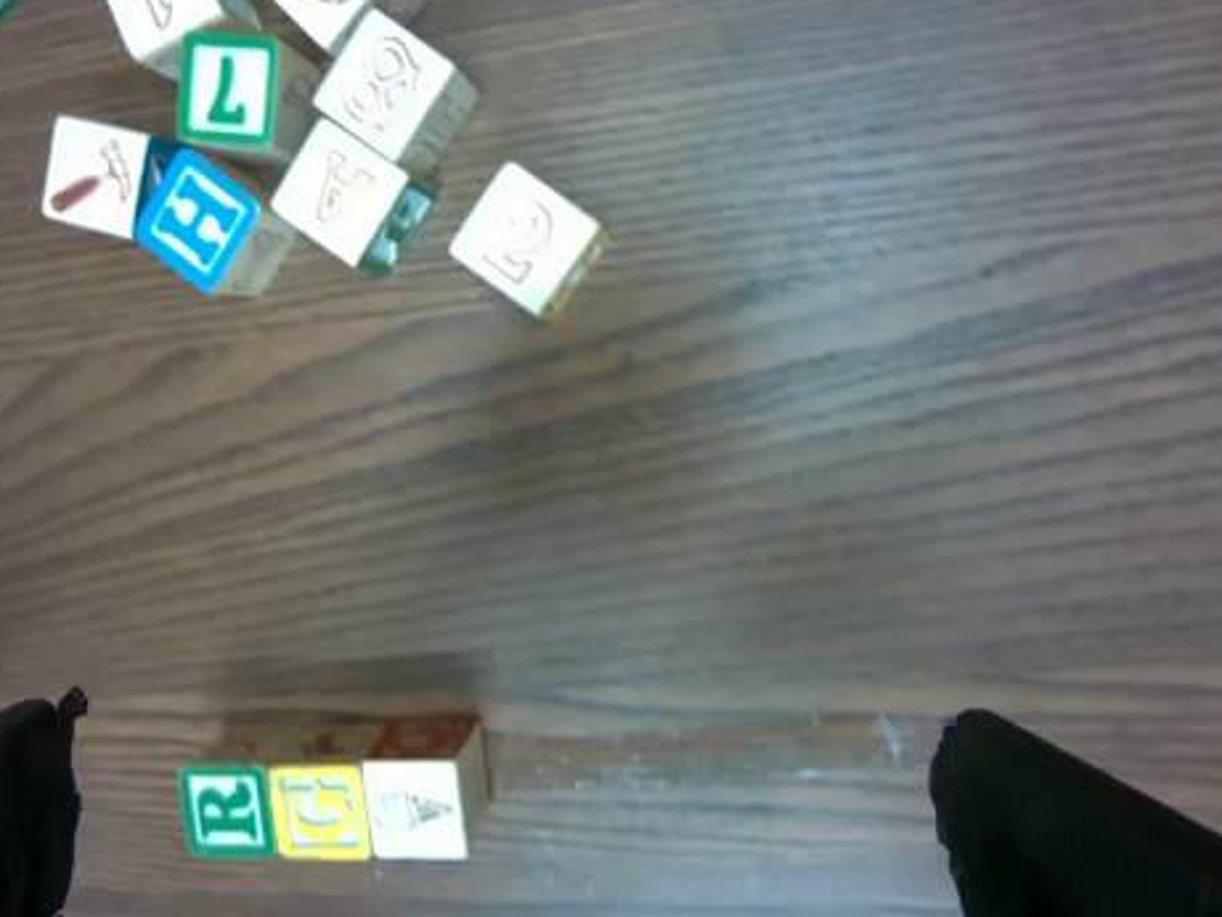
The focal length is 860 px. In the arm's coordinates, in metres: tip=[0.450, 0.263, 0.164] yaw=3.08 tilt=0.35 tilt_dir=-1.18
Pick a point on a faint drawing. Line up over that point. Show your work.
Faint drawing: pixel (420, 809)
Where the gripper would land: (617, 490)
Gap right in the image ~ -0.054 m
Gap up in the image ~ -0.093 m
Image right, in the arm's axes = (cos(yaw), sin(yaw)) = (cos(3.08), sin(3.08)) = (-0.998, 0.062)
Image up, in the arm's axes = (-sin(yaw), cos(yaw)) = (-0.062, -0.998)
Move = gap right * image right + gap up * image up = -0.054 * (-0.998, 0.062) + (-0.093) * (-0.062, -0.998) = (0.060, 0.089) m
New position = tip + move = (0.450, 0.263) + (0.060, 0.089) = (0.510, 0.352) m
Length of the move = sqrt(0.060**2 + 0.089**2) = 0.107 m
Lined up before the move (within 0.02 m)? 0.107 >= 0.02, so no
